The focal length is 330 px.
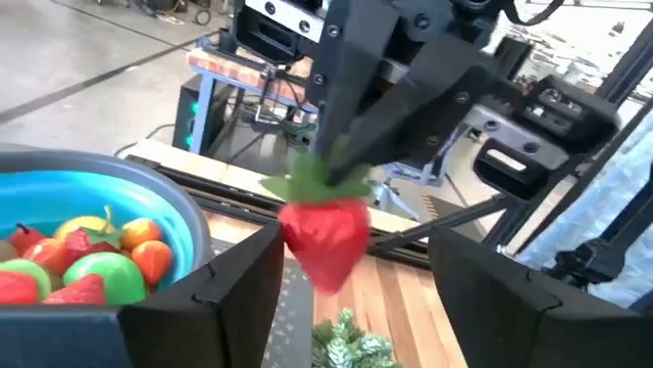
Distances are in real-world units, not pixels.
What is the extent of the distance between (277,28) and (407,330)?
0.51m

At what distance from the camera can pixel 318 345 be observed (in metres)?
0.32

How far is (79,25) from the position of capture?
11.924 feet

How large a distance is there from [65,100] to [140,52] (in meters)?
1.53

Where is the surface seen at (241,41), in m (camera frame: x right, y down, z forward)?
(-0.050, -0.083, 0.189)

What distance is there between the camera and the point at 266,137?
8.917ft

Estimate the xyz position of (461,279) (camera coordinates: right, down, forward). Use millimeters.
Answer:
(35, 24, 85)

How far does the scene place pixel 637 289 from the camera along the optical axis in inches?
70.12

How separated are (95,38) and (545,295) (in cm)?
456.3

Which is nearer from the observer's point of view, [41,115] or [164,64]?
[41,115]

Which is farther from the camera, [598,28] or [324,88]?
[598,28]

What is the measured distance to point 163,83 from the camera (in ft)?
10.41

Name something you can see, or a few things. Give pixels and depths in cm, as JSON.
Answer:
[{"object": "red toy strawberry", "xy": [323, 240], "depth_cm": 10.3}]

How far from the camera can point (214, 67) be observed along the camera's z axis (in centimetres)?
147.9

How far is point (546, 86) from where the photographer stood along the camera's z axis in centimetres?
13.9

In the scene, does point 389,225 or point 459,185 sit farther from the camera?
point 459,185

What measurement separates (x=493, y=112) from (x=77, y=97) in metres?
3.05

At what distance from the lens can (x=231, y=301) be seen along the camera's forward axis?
2.43 inches
